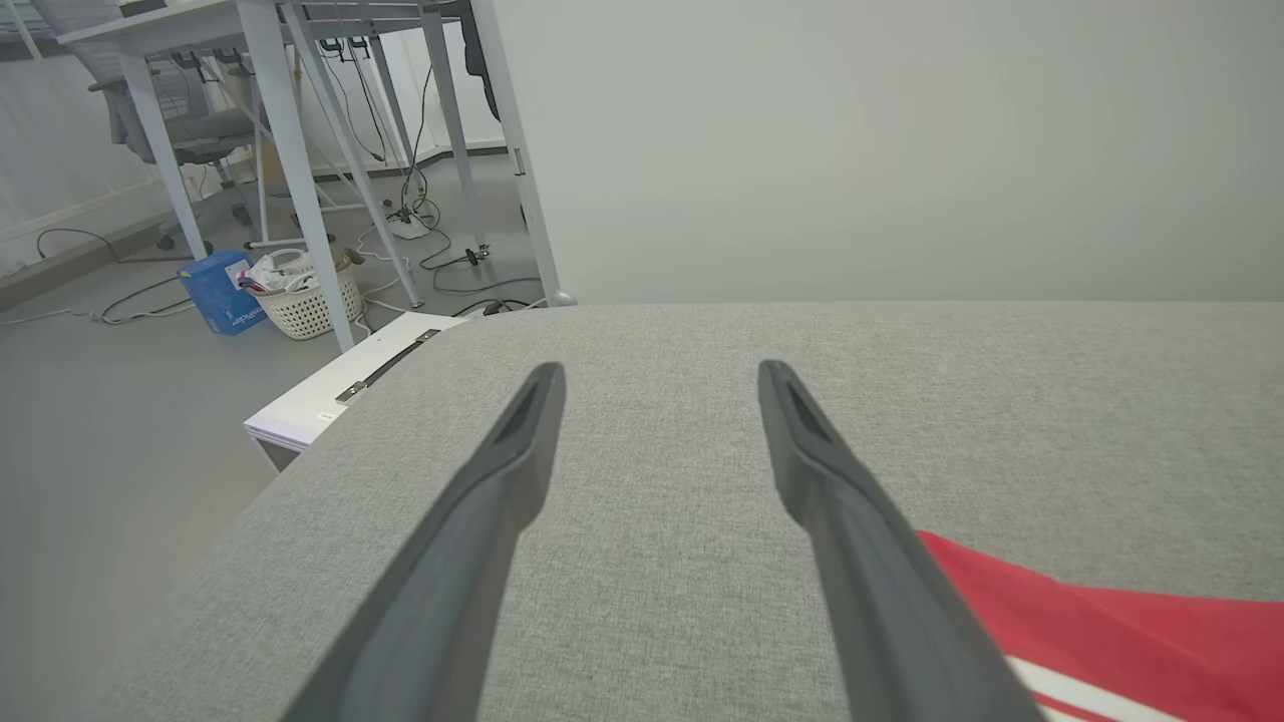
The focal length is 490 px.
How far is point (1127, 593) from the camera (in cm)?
17.0
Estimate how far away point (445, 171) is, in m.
2.65
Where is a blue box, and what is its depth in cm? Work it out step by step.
Location: (229, 309)
Opposite edges: (209, 256), (241, 330)
Span in pixels = √((241 - 209)² + (330 - 256)²) = 81 px
Physical span ≈ 23.5 cm
Distance from the camera = focal length × physical span / span in pixels = 490 × 23.5 / 81 = 142.2 cm
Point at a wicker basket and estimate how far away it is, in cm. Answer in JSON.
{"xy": [296, 309], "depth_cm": 127.0}
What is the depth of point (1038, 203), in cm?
51.0
